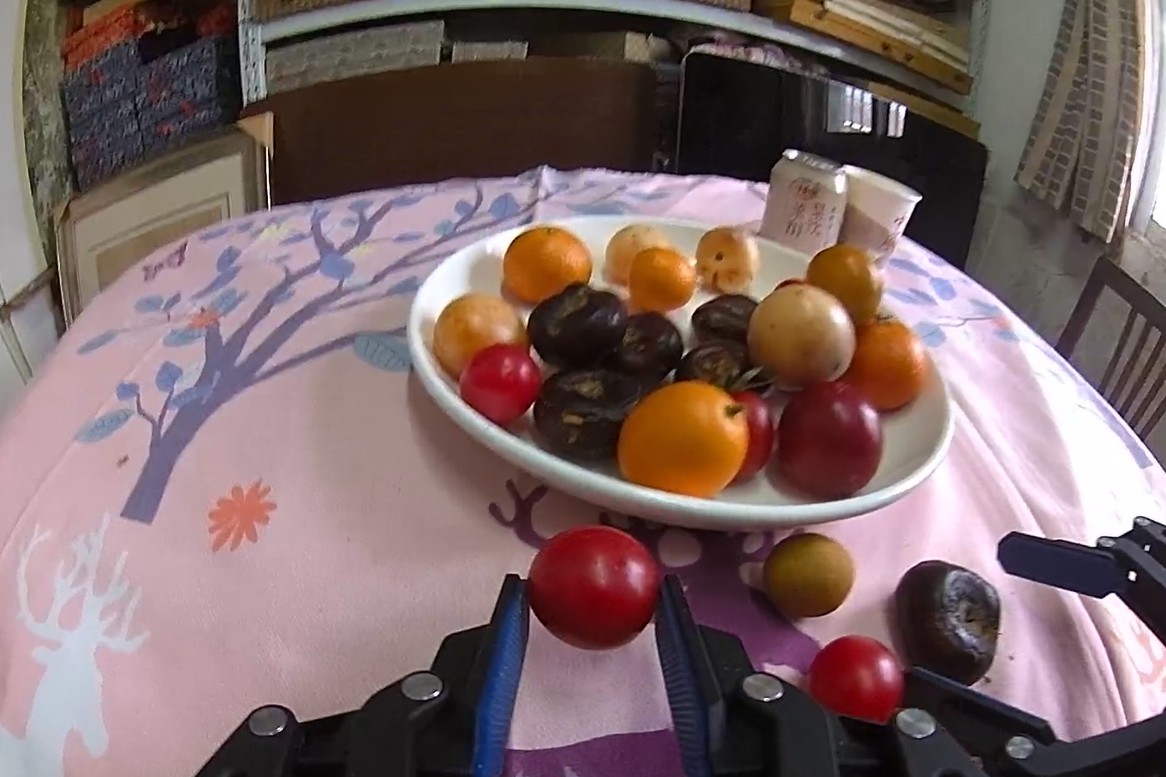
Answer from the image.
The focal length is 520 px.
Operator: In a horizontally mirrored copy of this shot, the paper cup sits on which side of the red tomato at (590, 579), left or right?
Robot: Left.
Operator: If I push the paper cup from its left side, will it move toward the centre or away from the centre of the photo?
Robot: Away from the centre.
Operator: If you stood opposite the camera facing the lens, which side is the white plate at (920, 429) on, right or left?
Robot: Left.
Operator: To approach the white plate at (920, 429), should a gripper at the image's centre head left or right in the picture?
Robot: Right.
